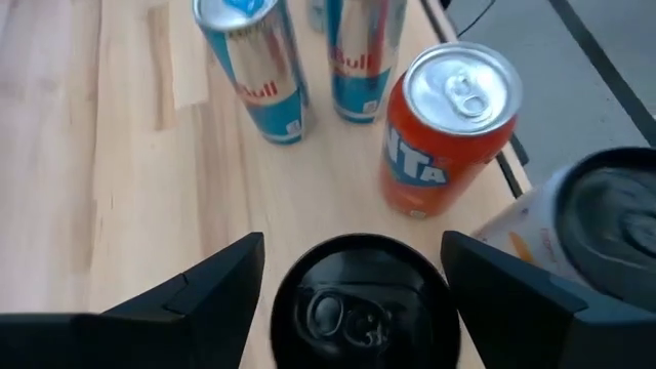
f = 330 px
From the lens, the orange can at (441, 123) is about 6 inches away.
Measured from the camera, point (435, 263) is 10 inches away.
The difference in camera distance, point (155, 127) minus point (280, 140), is 3 inches.
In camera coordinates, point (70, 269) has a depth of 13 inches.
